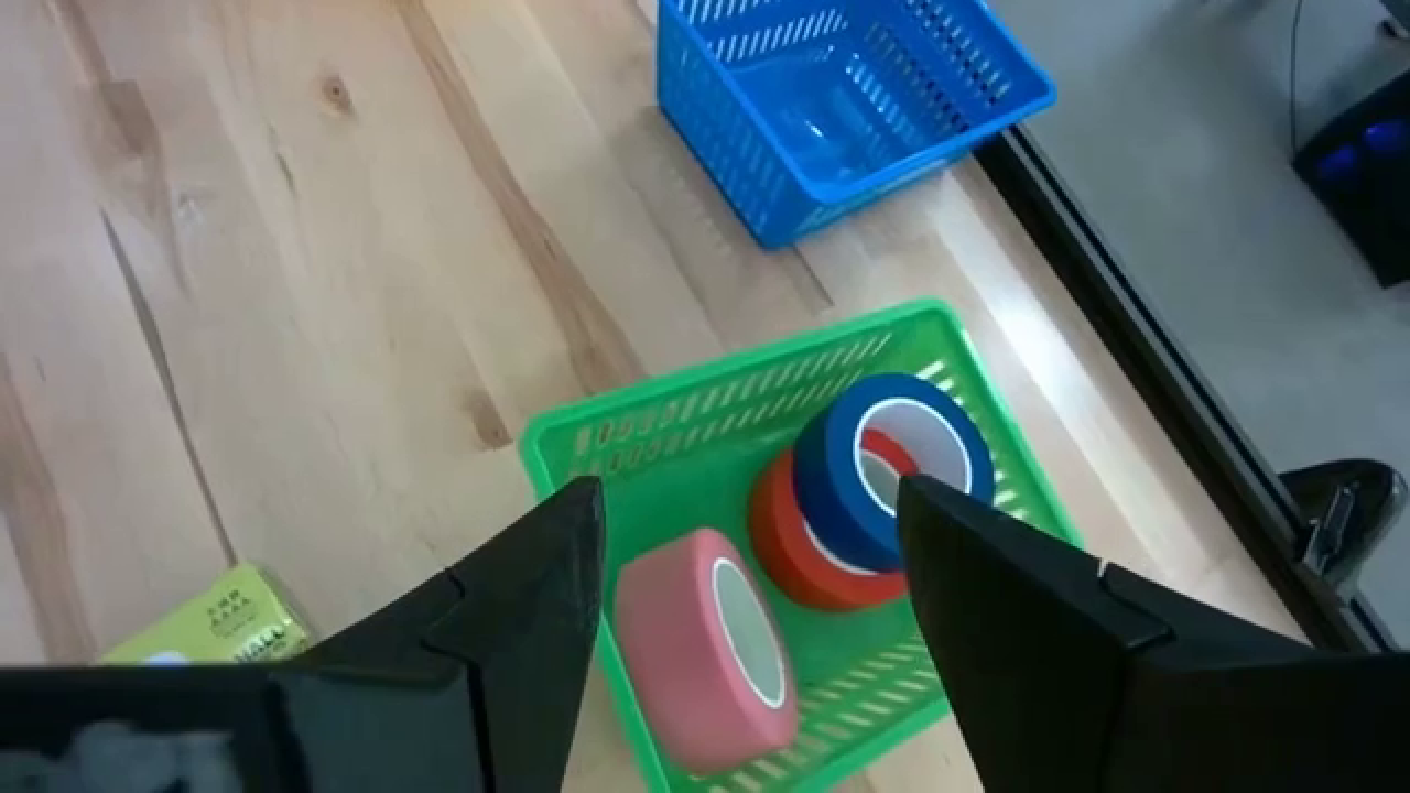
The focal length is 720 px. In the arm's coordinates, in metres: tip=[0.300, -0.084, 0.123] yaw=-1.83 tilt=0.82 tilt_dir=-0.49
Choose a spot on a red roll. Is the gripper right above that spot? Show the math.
Red roll: pixel (794, 540)
Going straight down, the gripper lands at: (662, 596)
Error right in the image ≈ 0.049 m
Error up in the image ≈ 0.023 m
Image right, in the arm's axes = (cos(yaw), sin(yaw)) = (cos(-1.83), sin(-1.83)) = (-0.256, -0.967)
Image up, in the arm's axes = (-sin(yaw), cos(yaw)) = (0.967, -0.256)
Move = error right × image right + error up × image up = 0.049 × (-0.256, -0.967) + 0.023 × (0.967, -0.256) = (0.010, -0.053) m
New position = tip + move = (0.300, -0.084) + (0.010, -0.053) = (0.310, -0.137) m
Length of the move = √(0.010² + (-0.053)²) = 0.054 m
Lined up (within 0.02 m)? 0.054 ≥ 0.02, so no
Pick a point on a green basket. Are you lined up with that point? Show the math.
Green basket: pixel (662, 419)
Going straight down, the gripper lands at: (662, 596)
Error right in the image ≈ 0.001 m
Error up in the image ≈ 0.053 m
Image right, in the arm's axes = (cos(yaw), sin(yaw)) = (cos(-1.83), sin(-1.83)) = (-0.256, -0.967)
Image up, in the arm's axes = (-sin(yaw), cos(yaw)) = (0.967, -0.256)
Move = error right × image right + error up × image up = 0.001 × (-0.256, -0.967) + 0.053 × (0.967, -0.256) = (0.051, -0.015) m
New position = tip + move = (0.300, -0.084) + (0.051, -0.015) = (0.351, -0.099) m
Length of the move = √(0.051² + (-0.015)²) = 0.053 m
Lined up (within 0.02 m)? 0.053 ≥ 0.02, so no
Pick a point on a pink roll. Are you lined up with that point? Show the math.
Pink roll: pixel (706, 639)
Going straight down, the gripper lands at: (662, 596)
Error right in the image ≈ 0.011 m
Error up in the image ≈ -0.011 m
Image right, in the arm's axes = (cos(yaw), sin(yaw)) = (cos(-1.83), sin(-1.83)) = (-0.256, -0.967)
Image up, in the arm's axes = (-sin(yaw), cos(yaw)) = (0.967, -0.256)
Move = error right × image right + error up × image up = 0.011 × (-0.256, -0.967) + (-0.011) × (0.967, -0.256) = (-0.013, -0.008) m
New position = tip + move = (0.300, -0.084) + (-0.013, -0.008) = (0.287, -0.092) m
Length of the move = √((-0.013)² + (-0.008)²) = 0.015 m
Lined up (within 0.02 m)? 0.015 < 0.02, so yes
